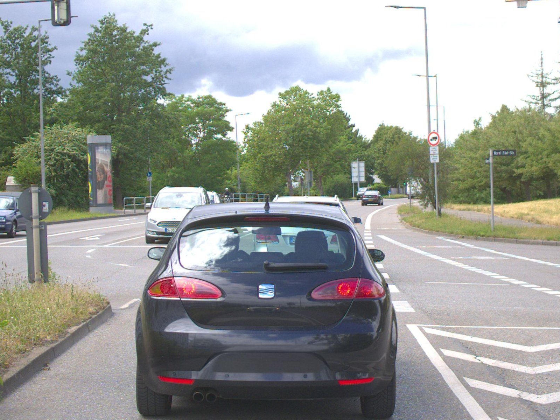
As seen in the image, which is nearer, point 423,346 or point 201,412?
point 201,412

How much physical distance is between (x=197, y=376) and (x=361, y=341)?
1.01 meters

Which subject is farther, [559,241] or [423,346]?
[559,241]

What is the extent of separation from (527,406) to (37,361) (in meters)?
4.03

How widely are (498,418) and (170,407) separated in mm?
2463

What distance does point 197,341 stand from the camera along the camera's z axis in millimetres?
7208

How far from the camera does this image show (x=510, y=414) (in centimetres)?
853

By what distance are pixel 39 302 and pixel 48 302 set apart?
120mm

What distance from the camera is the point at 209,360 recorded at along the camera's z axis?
710 cm

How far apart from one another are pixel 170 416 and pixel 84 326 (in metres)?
5.24

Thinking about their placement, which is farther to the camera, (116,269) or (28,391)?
(116,269)

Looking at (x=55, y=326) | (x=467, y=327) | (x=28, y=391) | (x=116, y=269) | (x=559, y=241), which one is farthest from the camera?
(x=559, y=241)

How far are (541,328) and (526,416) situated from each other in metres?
5.51

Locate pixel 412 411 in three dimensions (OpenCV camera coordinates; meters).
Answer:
(0.91, 1.38, 8.27)

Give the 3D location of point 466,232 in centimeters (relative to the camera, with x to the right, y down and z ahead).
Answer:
(627, 76, 4046)

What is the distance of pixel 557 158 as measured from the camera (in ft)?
226

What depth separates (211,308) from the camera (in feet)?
23.7

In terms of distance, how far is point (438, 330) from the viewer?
1353cm

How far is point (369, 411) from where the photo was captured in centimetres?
721

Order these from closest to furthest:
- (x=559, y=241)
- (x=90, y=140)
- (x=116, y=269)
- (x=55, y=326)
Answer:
(x=55, y=326)
(x=116, y=269)
(x=559, y=241)
(x=90, y=140)

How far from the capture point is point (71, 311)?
1281 cm

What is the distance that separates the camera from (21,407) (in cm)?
851

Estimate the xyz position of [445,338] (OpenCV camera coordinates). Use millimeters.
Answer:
(1762, 1365, 12829)
